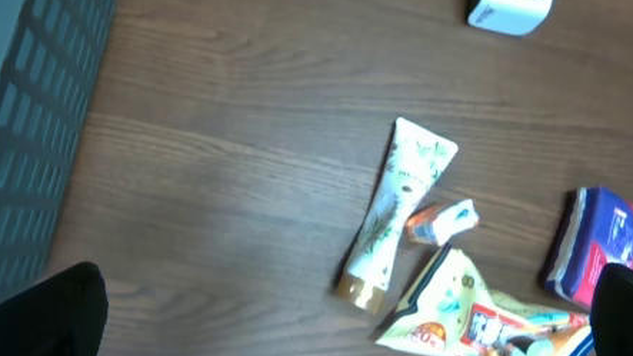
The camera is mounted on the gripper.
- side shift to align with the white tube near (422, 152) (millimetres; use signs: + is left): -91
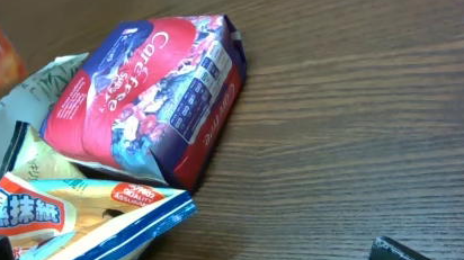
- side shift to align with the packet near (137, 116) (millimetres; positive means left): +33
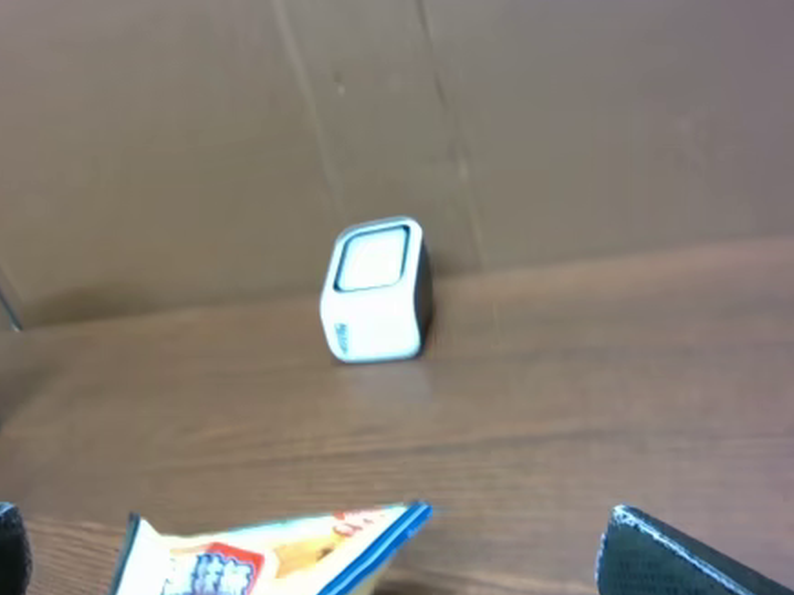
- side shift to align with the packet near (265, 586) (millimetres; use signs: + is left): +23
